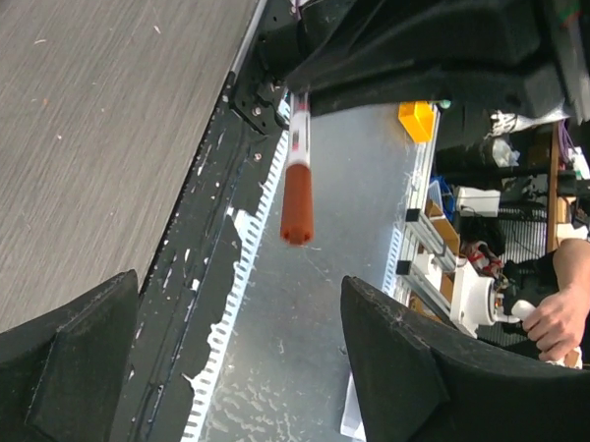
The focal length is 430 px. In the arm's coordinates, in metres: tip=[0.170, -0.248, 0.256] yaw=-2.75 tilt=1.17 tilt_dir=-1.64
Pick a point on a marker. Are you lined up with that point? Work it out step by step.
Marker: at (298, 199)
Going straight down, the gripper lands at: (7, 274)
Gap right in the image ≈ 0.026 m
Gap up in the image ≈ 0.031 m
Image right, in the arm's axes = (cos(yaw), sin(yaw)) = (cos(-2.75), sin(-2.75)) = (-0.924, -0.382)
Image up, in the arm's axes = (-sin(yaw), cos(yaw)) = (0.382, -0.924)
Move = gap right · image right + gap up · image up = 0.026 · (-0.924, -0.382) + 0.031 · (0.382, -0.924) = (-0.012, -0.039) m
Target = tip + move = (0.170, -0.248) + (-0.012, -0.039) = (0.158, -0.287) m
Length of the move = √((-0.012)² + (-0.039)²) = 0.041 m
Lined up (within 0.02 m)? 0.041 ≥ 0.02, so no
